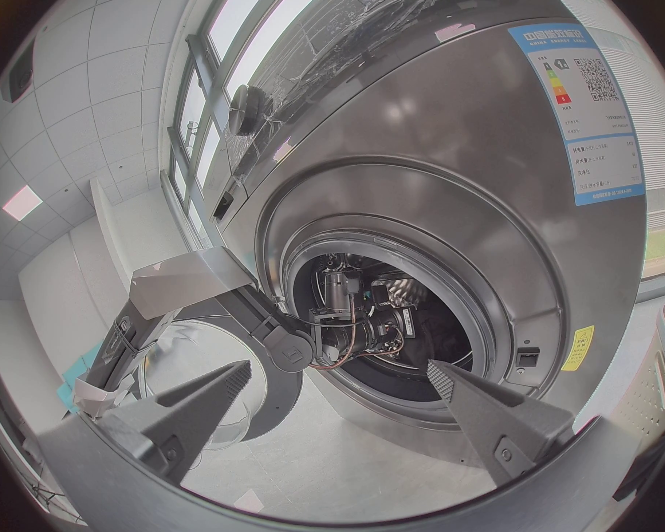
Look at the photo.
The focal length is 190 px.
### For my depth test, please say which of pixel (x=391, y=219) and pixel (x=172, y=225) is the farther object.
pixel (x=172, y=225)

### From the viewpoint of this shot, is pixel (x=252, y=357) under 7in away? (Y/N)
N

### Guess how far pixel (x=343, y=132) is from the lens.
about 5.0in

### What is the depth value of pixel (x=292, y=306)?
about 13.0in

